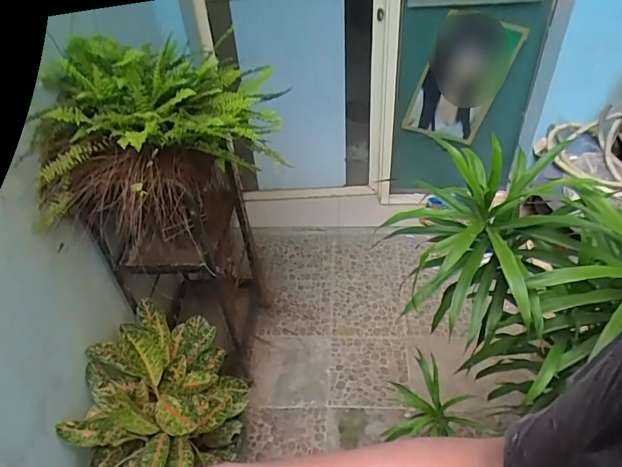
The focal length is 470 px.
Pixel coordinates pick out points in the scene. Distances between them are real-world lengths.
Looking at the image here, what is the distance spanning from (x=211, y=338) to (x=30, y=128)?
0.702m

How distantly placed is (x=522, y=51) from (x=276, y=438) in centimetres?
188.1

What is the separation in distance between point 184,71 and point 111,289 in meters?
0.662

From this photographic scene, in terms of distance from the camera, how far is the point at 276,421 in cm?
169.0

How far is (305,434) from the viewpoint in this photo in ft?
5.338

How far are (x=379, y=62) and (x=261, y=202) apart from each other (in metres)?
1.014

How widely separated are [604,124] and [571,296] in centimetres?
147.3

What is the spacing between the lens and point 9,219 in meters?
0.998

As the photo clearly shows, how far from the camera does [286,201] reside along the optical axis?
258.8 centimetres

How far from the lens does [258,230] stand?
246.8cm

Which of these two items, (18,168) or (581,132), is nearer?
(18,168)

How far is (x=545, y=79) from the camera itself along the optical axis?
7.345 ft

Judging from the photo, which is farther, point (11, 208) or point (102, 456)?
point (102, 456)

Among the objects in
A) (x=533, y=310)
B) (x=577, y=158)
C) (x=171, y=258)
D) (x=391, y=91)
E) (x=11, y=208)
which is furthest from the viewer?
(x=391, y=91)

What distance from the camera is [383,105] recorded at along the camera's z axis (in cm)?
213.9

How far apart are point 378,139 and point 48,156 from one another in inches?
64.50

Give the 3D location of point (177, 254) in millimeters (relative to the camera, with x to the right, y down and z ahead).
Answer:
(-409, 65, 1451)

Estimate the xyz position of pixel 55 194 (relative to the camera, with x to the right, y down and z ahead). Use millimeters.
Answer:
(-602, -91, 1115)

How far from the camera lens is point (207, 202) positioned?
130.7 cm

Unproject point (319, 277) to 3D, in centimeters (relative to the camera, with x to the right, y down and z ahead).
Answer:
(4.0, 20.4, 221.7)

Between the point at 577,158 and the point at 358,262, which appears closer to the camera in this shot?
the point at 577,158

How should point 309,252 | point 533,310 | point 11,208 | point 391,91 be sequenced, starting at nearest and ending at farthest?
1. point 533,310
2. point 11,208
3. point 391,91
4. point 309,252

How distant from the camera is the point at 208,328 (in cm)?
137.3
